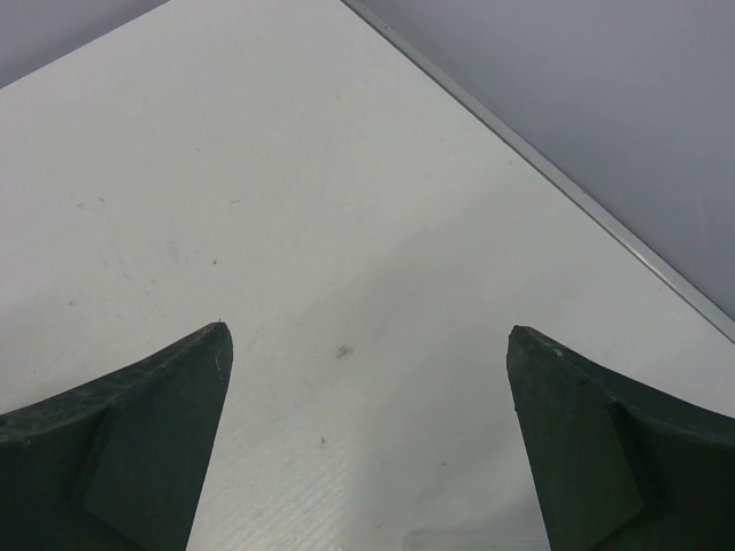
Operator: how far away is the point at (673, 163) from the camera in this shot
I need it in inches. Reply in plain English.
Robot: Depth: 11.3 inches.
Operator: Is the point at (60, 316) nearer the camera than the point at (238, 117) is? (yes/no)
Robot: Yes
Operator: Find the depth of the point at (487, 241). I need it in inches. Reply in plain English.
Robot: Looks like 12.8 inches.
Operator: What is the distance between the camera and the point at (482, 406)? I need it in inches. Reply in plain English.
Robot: Roughly 11.0 inches.
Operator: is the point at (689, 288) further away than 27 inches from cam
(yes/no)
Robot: No
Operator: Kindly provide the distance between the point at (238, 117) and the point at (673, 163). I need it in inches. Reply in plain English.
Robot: approx 12.1 inches
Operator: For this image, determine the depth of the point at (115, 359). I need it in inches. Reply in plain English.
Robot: 12.5 inches from the camera.
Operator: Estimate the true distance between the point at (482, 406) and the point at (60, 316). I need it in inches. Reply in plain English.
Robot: Roughly 11.1 inches in a straight line.
